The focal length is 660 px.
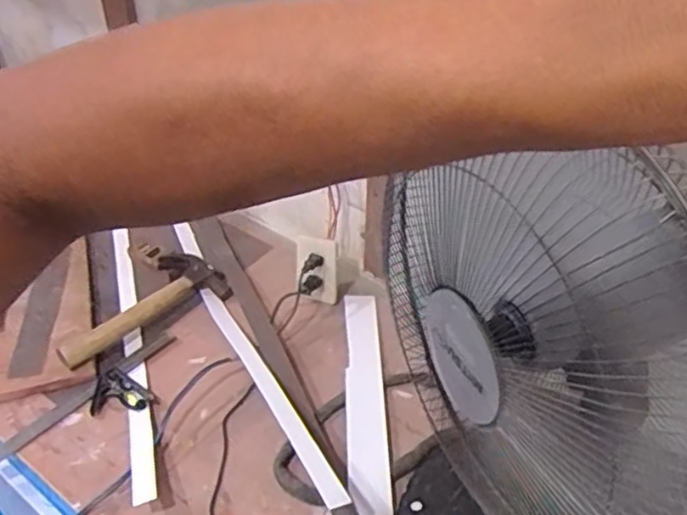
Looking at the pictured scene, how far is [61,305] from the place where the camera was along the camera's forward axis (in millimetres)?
1091

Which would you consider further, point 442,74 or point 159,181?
point 159,181

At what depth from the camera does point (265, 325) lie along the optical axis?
1.101m

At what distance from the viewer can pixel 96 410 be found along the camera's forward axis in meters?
0.975

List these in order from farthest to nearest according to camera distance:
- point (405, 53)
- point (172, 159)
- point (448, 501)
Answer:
point (448, 501) > point (172, 159) > point (405, 53)

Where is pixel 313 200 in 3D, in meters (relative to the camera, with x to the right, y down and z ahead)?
(-0.056, -0.110, 1.264)

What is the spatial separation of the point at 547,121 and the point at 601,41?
1.04 inches

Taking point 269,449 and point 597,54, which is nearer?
point 597,54

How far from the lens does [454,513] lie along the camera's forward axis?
0.809m

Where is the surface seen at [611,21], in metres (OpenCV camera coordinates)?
(0.075, -0.066, 0.179)

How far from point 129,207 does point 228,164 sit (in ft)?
0.180

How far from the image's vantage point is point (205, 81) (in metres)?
0.225

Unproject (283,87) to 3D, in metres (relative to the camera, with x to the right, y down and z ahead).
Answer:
(-0.020, -0.057, 0.219)

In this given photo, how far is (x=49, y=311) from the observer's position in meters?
1.081

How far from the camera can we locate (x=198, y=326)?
3.631 feet

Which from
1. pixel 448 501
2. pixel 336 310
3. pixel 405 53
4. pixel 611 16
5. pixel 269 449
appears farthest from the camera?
pixel 336 310

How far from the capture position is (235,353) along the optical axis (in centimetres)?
104.9

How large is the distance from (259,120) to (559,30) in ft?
0.332

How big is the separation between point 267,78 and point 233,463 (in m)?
0.779

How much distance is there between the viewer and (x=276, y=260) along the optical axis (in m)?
1.246

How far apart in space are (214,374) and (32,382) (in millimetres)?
262

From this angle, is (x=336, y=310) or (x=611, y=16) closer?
(x=611, y=16)

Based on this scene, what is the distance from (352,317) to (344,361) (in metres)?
0.107
